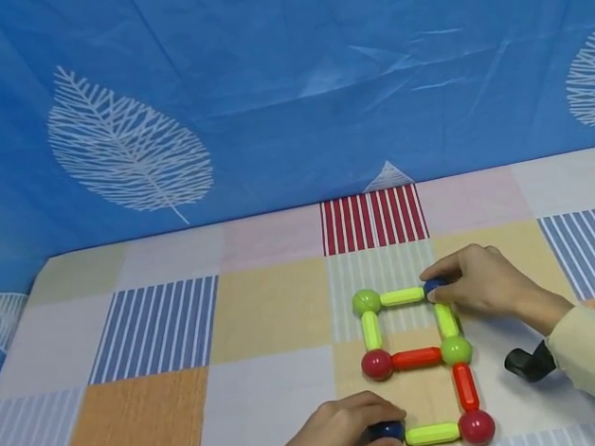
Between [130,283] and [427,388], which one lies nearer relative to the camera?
[427,388]

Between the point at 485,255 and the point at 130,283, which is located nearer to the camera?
the point at 485,255

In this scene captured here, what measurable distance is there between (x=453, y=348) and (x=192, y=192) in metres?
0.40

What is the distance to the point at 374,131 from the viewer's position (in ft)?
1.89

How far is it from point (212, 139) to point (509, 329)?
16.89 inches

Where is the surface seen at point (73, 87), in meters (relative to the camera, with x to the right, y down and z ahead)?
(-0.214, -0.146, 0.501)

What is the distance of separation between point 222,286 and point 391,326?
0.774 ft

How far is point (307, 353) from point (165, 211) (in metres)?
0.31

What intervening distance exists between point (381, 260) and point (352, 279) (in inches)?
1.88

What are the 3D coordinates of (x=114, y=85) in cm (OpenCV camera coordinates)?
(-17.7, -15.1, 50.4)

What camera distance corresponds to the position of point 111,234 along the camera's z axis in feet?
2.30

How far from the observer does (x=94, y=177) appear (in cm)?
60.4

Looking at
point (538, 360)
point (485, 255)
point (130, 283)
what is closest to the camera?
point (538, 360)

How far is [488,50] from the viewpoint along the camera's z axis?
1.633ft

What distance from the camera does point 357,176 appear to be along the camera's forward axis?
629 mm

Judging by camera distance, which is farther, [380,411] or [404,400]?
[404,400]

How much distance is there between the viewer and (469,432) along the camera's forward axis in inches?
14.93

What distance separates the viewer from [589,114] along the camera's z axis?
1.845 ft

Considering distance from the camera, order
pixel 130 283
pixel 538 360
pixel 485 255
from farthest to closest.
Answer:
1. pixel 130 283
2. pixel 485 255
3. pixel 538 360

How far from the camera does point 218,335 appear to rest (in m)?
0.56

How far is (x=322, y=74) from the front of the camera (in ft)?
1.66

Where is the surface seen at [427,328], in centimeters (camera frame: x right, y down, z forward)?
(14.9, 13.6, 48.9)

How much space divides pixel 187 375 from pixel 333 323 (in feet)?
0.58
